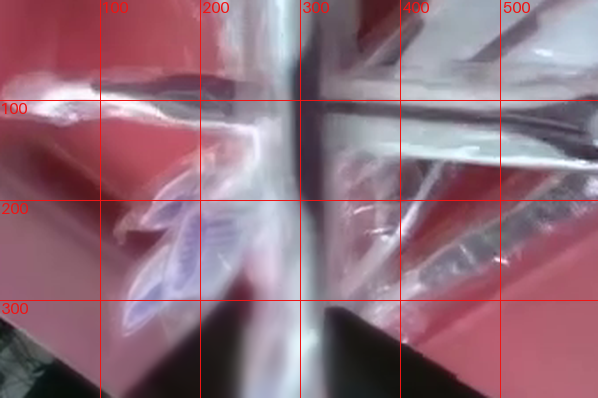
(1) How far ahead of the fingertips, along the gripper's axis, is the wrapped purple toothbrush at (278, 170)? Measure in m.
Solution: 0.021
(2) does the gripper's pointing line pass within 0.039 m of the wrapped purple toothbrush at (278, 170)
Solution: Yes
